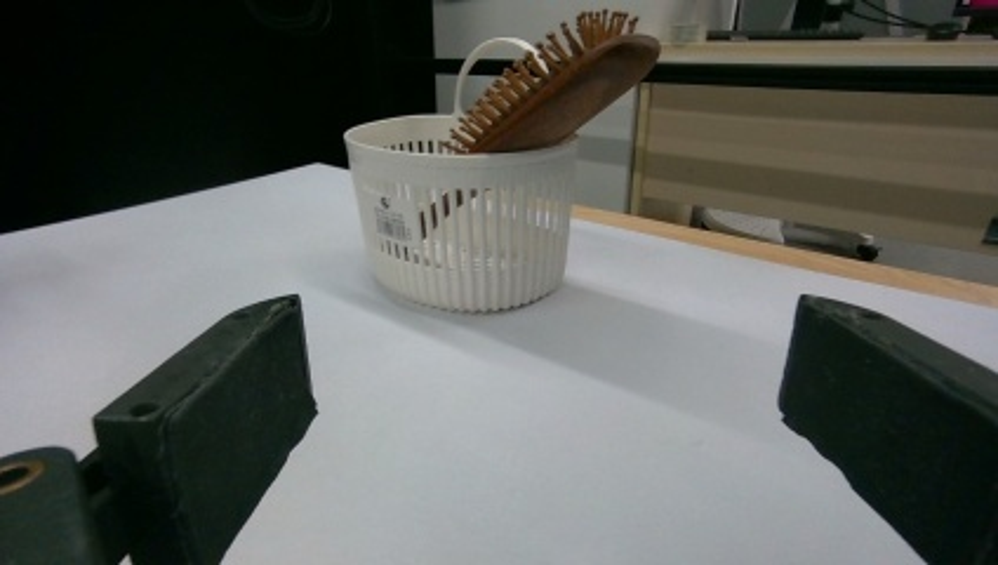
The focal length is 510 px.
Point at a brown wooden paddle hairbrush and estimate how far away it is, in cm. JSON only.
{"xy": [563, 83], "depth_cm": 23.6}
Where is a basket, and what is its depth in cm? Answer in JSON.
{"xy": [467, 215], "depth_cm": 28.8}
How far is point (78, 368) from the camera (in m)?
0.275
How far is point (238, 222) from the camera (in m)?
0.492
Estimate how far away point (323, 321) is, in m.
0.318
